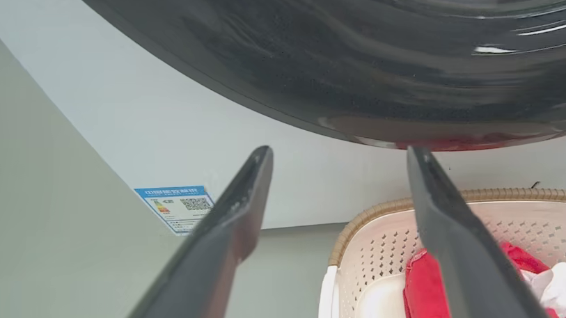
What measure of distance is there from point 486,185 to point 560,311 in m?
0.145

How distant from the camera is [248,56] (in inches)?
8.31

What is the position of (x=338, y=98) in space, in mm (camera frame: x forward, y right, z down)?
(229, 38, -42)

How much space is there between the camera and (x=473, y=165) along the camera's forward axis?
338 millimetres

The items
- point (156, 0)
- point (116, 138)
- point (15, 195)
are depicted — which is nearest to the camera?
point (156, 0)

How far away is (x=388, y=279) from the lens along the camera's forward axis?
15.05 inches

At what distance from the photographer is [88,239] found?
0.503m

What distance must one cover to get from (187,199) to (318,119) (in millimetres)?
222

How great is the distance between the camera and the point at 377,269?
0.377 meters

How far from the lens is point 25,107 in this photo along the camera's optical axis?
679mm

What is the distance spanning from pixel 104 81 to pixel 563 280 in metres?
0.449

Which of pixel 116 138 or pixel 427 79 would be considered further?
pixel 116 138

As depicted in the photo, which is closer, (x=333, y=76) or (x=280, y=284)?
(x=333, y=76)

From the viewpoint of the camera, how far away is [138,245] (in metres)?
0.489

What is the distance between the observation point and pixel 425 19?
0.664ft

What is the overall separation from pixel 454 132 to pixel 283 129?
139 millimetres

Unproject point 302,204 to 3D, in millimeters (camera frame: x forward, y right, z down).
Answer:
(402, 24, 53)

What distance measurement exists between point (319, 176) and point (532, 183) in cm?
26.3

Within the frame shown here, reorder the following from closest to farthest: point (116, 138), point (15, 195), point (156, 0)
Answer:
point (156, 0)
point (116, 138)
point (15, 195)

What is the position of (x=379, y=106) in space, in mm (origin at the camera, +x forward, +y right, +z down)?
(231, 68, -37)

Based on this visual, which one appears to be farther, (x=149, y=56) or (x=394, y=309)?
(x=394, y=309)

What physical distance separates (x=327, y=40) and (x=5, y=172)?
604 millimetres

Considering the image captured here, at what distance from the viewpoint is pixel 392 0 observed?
0.657ft
